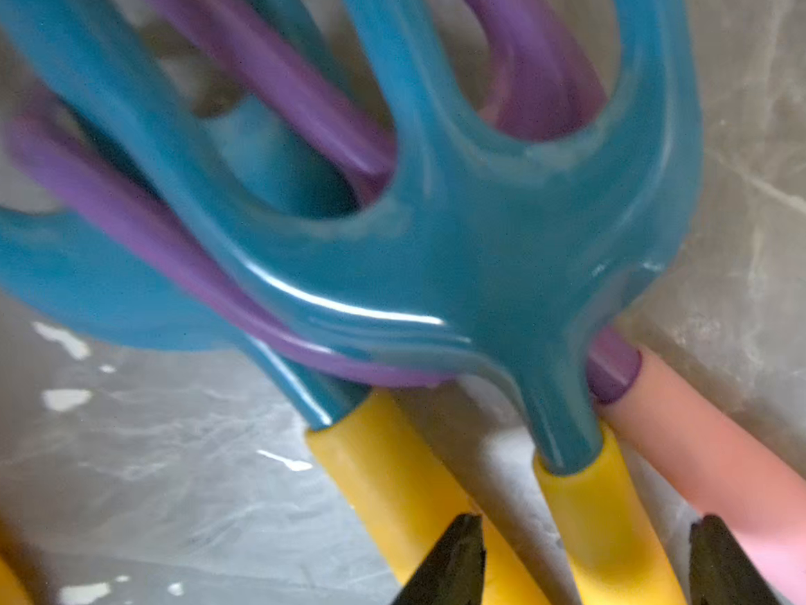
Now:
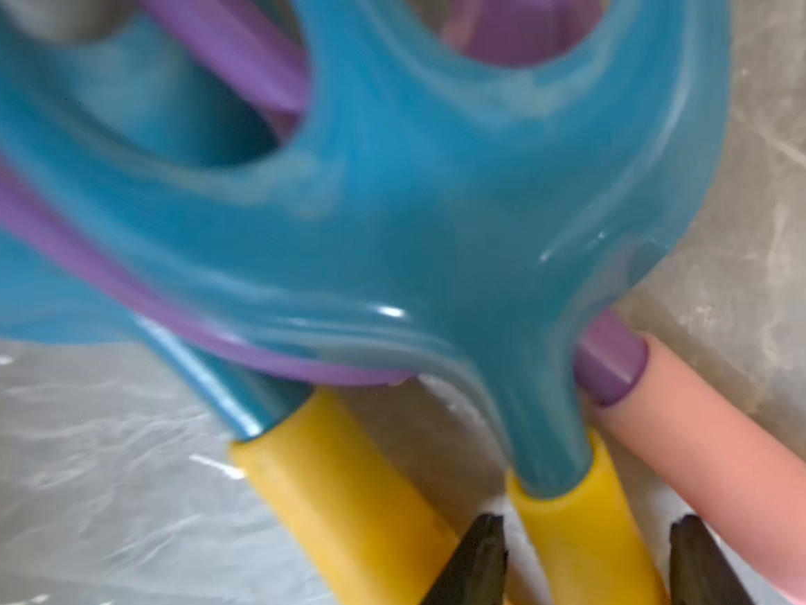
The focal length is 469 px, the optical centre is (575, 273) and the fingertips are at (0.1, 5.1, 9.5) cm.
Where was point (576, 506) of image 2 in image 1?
[589, 481]
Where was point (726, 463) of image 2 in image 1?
[709, 455]
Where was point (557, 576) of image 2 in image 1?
[572, 539]
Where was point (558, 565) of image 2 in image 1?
[572, 529]
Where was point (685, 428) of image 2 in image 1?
[673, 424]
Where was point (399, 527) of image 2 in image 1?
[439, 507]
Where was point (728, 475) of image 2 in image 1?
[711, 466]
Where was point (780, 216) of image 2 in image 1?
[757, 240]
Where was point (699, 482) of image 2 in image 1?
[684, 470]
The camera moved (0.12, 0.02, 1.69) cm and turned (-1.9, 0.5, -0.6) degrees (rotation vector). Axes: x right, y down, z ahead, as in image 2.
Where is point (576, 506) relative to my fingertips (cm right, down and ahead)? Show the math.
In image 1: (589, 481)
Lens distortion: small
Corrected for the turn = (589, 481) rotated by (1.9, -0.5, 0.6) degrees = (583, 463)
Shift in y = 463 - 506 = -43 px
Pixels from centre = 463 - 273 = 190 px
Depth = (focal length × move down - pixels from centre × move ahead) / shift = (469 × 0.02 - 190 × 1.69) / (-43) = (9.38 - 321.1) / (-43) = -311.72 / (-43) = 7.2 cm
Right of the camera ≈ 0.0 cm
Down from the camera ≈ 3.4 cm
Offset = (right, down, depth) - fingertips = (0.0, 3.4, 7.2) - (0.1, 5.1, 9.5) = (-0.1, -1.7, -2.3) cm
Between the fingers? no
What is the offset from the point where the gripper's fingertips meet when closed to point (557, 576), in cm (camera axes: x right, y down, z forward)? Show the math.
In image 1: (572, 539)
Lens distortion: small
Corrected for the turn = (572, 539) rotated by (1.9, -0.5, 0.6) degrees = (565, 519)
Shift in y = 519 - 576 = -57 px
Pixels from centre = 519 - 273 = 246 px
Depth = (focal length × move down - pixels from centre × move ahead) / shift = (469 × 0.02 - 246 × 1.69) / (-57) = (9.38 - 415.74) / (-57) = -406.36 / (-57) = 7.1 cm
Right of the camera ≈ -0.3 cm
Down from the camera ≈ 4.3 cm
Offset = (right, down, depth) - fingertips = (-0.3, 4.3, 7.1) - (0.1, 5.1, 9.5) = (-0.4, -0.8, -2.4) cm
Between the fingers? maybe
